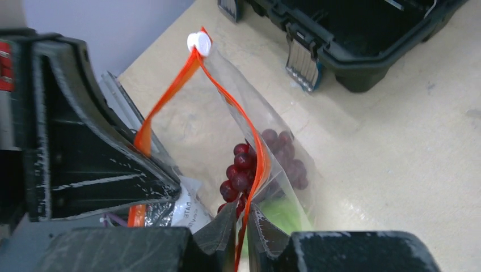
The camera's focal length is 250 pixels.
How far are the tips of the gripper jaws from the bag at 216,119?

The separation between the fingertips and the bag at 216,119 measures 12.2 inches.

